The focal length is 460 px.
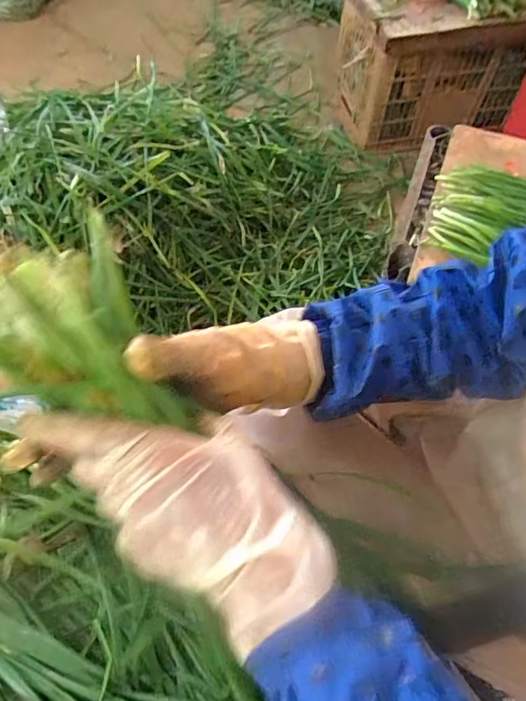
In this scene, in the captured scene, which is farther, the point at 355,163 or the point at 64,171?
the point at 355,163

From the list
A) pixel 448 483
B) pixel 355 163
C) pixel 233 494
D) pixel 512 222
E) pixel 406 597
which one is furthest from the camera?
pixel 355 163

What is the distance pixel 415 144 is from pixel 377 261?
0.448 meters

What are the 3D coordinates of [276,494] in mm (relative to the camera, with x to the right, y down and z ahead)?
(7, 74, 230)

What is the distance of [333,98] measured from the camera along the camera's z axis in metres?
1.394

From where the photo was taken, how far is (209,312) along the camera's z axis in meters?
0.885

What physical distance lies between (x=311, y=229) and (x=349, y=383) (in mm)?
802

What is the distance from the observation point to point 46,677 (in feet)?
0.991

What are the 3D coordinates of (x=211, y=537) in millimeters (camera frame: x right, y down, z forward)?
(-25, 89, 214)

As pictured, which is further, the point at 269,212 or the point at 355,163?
the point at 355,163

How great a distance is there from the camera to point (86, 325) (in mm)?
232

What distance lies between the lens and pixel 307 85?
4.733 feet

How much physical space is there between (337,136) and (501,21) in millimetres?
413

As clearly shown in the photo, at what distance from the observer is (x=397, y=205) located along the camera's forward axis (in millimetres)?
1151

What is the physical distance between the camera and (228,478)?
0.737ft

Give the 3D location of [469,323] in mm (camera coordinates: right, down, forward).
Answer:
(148, -18, 332)

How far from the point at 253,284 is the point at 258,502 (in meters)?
0.701

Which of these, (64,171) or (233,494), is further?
(64,171)

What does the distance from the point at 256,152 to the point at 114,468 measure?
102.2 centimetres

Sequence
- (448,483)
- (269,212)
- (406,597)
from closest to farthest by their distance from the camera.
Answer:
1. (406,597)
2. (448,483)
3. (269,212)

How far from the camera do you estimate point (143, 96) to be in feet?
3.409

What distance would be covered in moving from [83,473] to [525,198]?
2.371 ft

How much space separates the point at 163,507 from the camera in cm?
21.9
